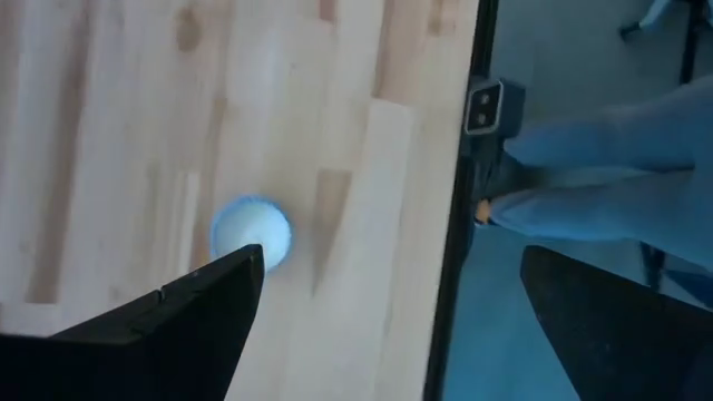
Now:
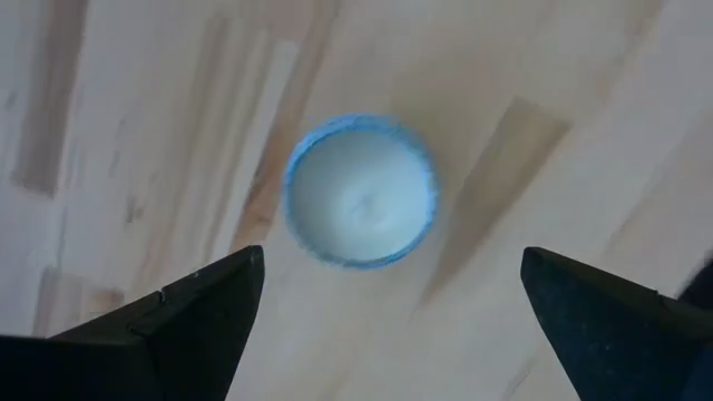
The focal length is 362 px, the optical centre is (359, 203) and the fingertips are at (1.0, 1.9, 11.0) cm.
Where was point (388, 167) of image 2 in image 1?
[263, 218]
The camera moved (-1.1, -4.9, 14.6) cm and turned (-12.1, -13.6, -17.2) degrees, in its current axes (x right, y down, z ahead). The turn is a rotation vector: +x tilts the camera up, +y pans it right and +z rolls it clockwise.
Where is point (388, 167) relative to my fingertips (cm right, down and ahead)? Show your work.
Same point in image 1: (263, 218)
Lens distortion: small
With the camera's turn undone = (263, 218) rotated by (12.1, 13.6, 17.2) degrees = (360, 126)
Disparity in y = 126 - 167 = -41 px
Pixels from centre = 126 - 203 = -77 px
Depth = (focal length × move down - pixels from centre × move ahead) / disparity = (362 × (-4.9) - (-77) × 14.6) / (-41) = (-1773.8 - (-1124.2)) / (-41) = -649.6 / (-41) = 15.8 cm
Right of the camera = (x - centre x) × depth / focal length = (388 - 359) × 15.8 / 362 = 1.3 cm
Down from the camera = (y - centre y) × depth / focal length = (167 - 203) × 15.8 / 362 = -1.6 cm
Offset = (right, down, depth) - fingertips = (1.3, -1.6, 15.8) - (1.0, 1.9, 11.0) = (0.3, -3.5, 4.8) cm
Would the fingertips close on that exact spot? no
